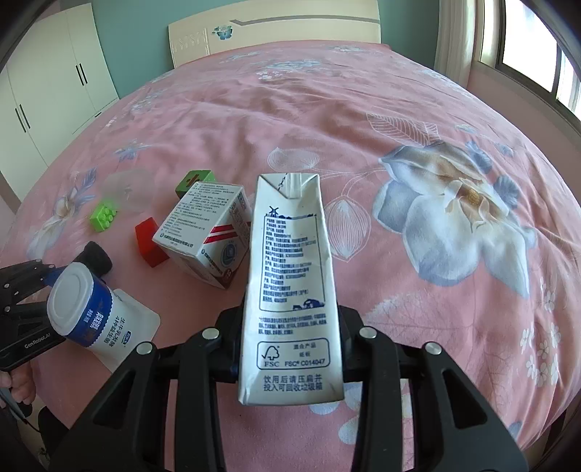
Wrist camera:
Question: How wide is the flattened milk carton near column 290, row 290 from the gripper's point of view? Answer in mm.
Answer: Close to 35 mm.

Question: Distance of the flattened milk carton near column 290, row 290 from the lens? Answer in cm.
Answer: That's 8.7 cm.

